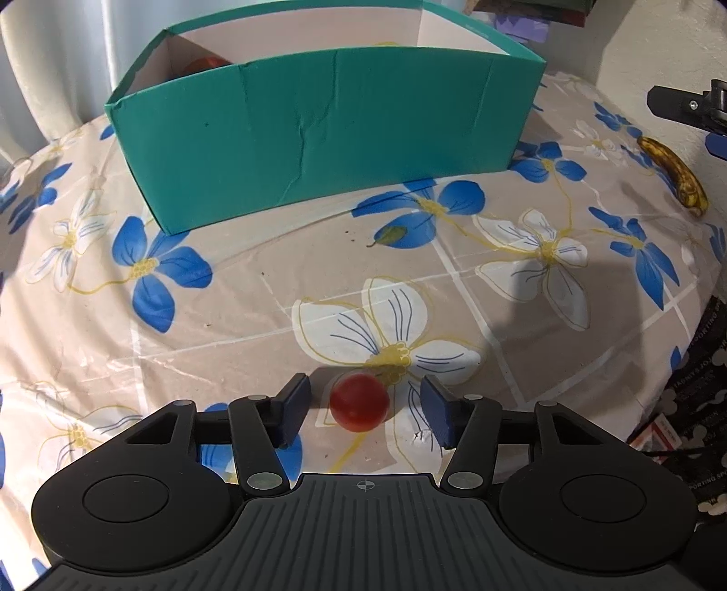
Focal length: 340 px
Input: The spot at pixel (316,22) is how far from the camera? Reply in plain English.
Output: From the lens, the spot at pixel (316,22) is about 26.4 cm away.
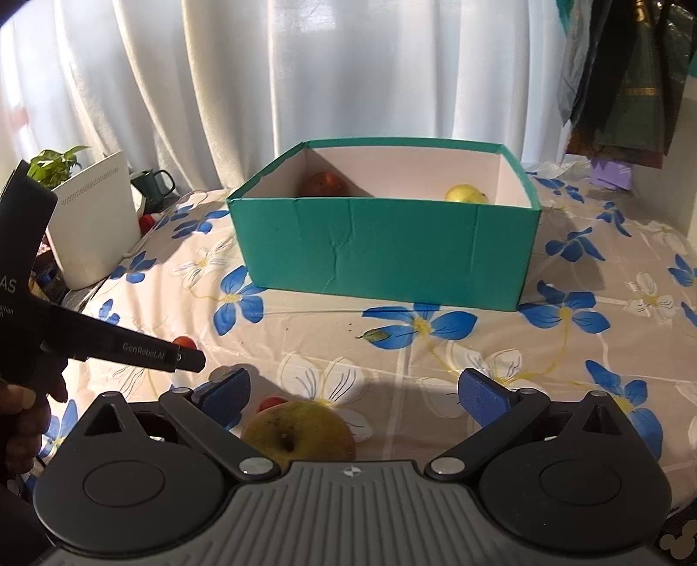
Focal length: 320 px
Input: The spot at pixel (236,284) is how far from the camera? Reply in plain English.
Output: From the lens, the spot at pixel (236,284) is about 36.7 cm away.
